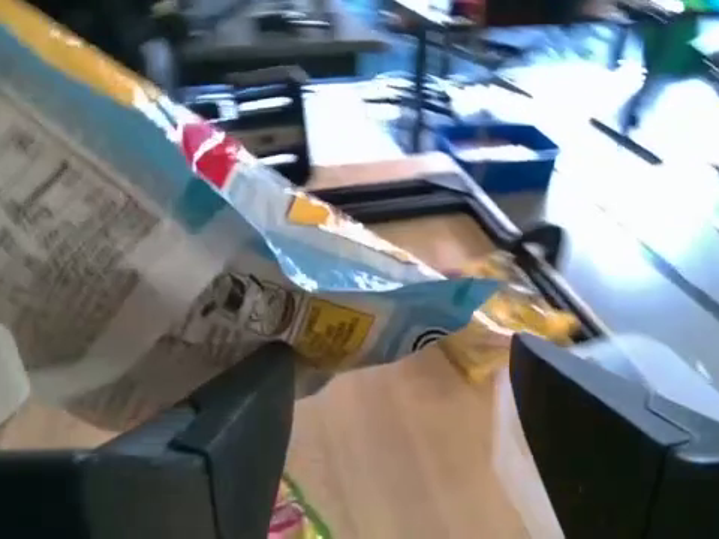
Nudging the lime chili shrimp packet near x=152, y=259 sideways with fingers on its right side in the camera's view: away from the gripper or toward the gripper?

Away from the gripper

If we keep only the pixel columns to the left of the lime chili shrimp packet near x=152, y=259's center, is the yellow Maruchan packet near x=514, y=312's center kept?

No

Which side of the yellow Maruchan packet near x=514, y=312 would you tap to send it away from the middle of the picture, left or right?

Left

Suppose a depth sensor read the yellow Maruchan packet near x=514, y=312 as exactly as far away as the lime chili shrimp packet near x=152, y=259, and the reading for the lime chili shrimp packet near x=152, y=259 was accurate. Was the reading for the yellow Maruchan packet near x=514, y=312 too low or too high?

Too low

